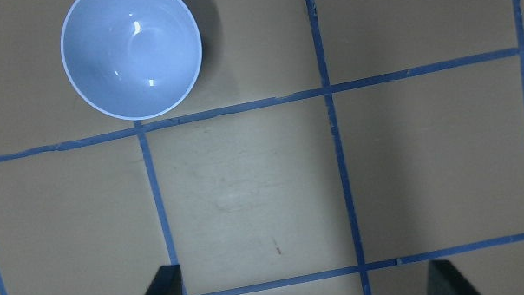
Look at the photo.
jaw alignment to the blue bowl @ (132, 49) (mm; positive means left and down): [180, -113]
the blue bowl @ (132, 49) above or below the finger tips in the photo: above
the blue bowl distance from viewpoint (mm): 482
